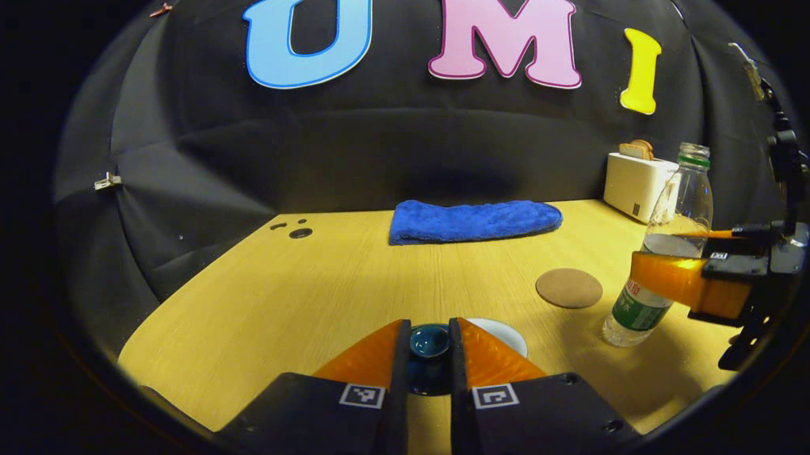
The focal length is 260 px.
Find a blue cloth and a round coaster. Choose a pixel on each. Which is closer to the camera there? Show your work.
Blue cloth: at (426, 223), depth: about 53.4 cm
Round coaster: at (570, 289), depth: about 29.2 cm
Depths: 29.2 < 53.4
Closer to the camera: round coaster
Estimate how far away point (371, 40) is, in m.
0.422
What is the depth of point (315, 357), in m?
0.204
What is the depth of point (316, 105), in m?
0.486
